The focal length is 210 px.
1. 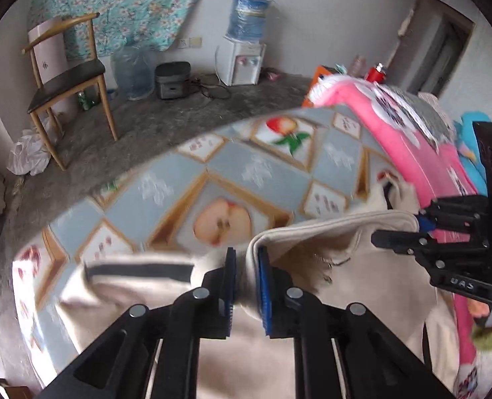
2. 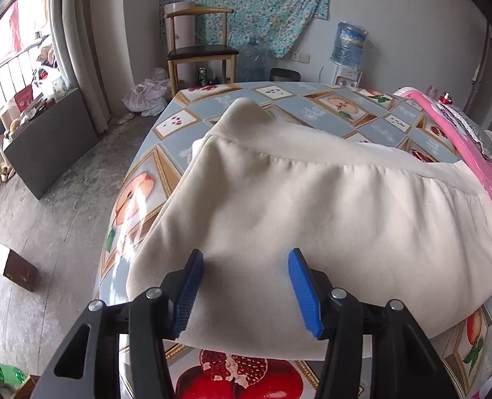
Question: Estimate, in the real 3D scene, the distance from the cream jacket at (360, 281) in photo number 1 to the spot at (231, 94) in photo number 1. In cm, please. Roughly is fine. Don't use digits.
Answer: One hundred thirty-three centimetres

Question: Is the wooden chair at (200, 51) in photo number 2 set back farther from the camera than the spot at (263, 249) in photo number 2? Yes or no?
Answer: Yes

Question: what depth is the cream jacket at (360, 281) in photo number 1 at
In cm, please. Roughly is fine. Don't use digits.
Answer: Eighteen centimetres

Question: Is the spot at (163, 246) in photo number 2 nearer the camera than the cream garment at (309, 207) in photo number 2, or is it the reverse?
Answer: The spot at (163, 246) in photo number 2

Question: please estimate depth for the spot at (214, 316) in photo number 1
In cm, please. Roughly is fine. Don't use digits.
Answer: Seven centimetres

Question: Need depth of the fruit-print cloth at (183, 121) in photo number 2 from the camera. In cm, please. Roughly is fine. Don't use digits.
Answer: Twenty-eight centimetres

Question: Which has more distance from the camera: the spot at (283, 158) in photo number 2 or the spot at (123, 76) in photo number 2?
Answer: The spot at (123, 76) in photo number 2

